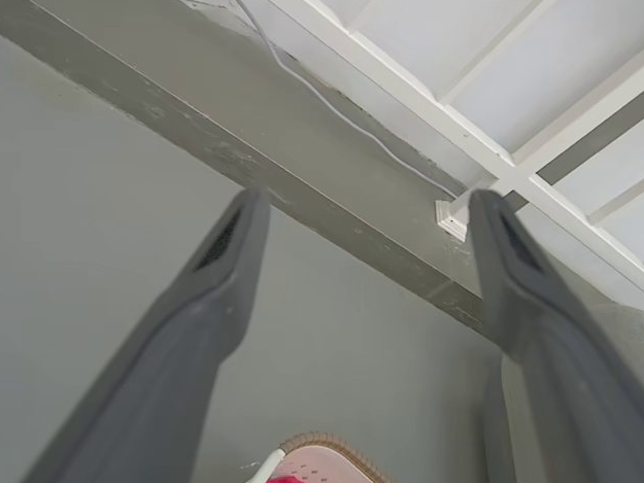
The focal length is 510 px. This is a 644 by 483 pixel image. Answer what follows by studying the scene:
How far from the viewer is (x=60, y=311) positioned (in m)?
0.53

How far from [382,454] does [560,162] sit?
0.71 metres

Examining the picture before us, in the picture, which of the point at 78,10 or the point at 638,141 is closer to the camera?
the point at 78,10

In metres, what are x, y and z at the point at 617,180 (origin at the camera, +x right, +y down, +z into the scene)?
(0.652, -0.132, 1.059)

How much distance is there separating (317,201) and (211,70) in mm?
268

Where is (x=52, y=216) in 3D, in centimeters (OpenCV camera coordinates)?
(-30.1, -2.9, 57.6)

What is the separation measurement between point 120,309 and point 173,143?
0.28 meters

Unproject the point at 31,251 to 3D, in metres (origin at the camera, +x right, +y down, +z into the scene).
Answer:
(-0.303, 0.010, 0.542)

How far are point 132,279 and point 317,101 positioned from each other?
0.50m

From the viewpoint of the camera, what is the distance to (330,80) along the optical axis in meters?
1.02

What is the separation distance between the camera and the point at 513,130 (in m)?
1.08

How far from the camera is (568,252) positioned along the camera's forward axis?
1172mm

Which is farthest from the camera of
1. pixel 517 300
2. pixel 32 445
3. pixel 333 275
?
pixel 333 275

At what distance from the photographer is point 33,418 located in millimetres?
468

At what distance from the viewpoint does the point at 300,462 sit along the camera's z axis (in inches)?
18.85

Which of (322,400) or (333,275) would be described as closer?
(322,400)

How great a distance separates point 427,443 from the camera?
2.392 ft

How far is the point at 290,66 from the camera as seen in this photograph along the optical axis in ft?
3.09

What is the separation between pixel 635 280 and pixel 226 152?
83.9cm

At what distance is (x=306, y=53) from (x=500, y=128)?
0.46 meters

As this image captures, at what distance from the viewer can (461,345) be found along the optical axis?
90.4cm

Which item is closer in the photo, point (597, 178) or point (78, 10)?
point (78, 10)

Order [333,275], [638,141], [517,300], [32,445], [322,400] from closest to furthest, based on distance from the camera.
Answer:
[517,300], [32,445], [322,400], [333,275], [638,141]
